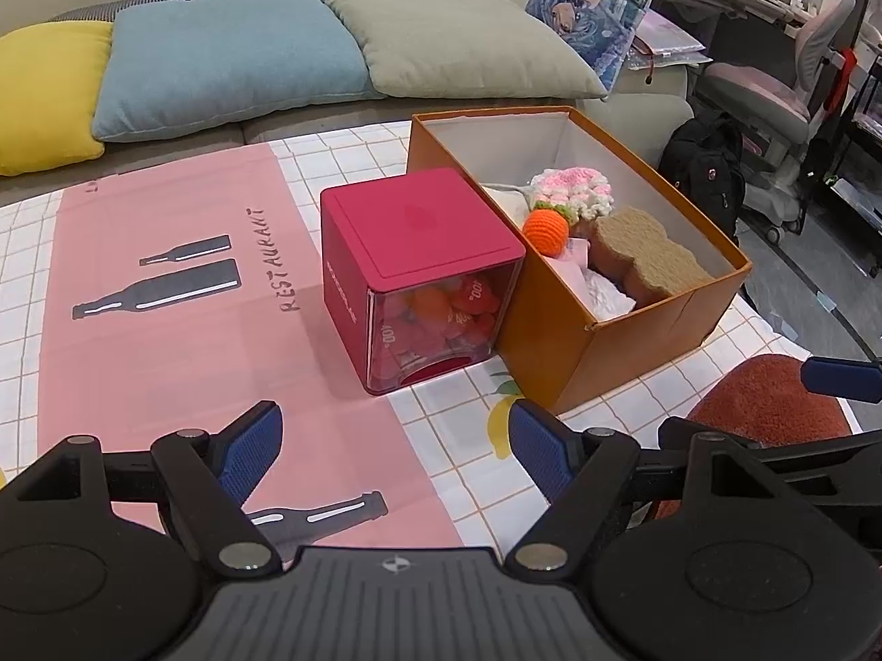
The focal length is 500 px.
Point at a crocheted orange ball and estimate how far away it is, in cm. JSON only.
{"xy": [545, 230], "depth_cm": 41.2}
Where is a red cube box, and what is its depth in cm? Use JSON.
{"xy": [421, 267], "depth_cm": 32.3}
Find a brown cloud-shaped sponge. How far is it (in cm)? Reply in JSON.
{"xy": [631, 251], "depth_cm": 40.1}
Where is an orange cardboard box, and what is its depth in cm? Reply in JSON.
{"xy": [563, 358], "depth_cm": 33.8}
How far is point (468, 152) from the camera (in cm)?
53.5
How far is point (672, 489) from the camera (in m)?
0.085
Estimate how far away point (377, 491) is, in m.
0.331
